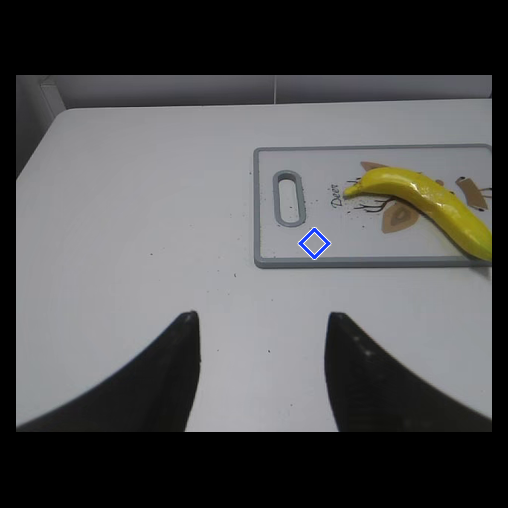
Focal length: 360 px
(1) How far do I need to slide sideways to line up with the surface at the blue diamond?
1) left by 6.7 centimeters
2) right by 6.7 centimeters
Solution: 2) right by 6.7 centimeters
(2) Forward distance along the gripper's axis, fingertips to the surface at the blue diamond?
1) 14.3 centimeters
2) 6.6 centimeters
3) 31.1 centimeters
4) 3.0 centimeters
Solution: 3) 31.1 centimeters
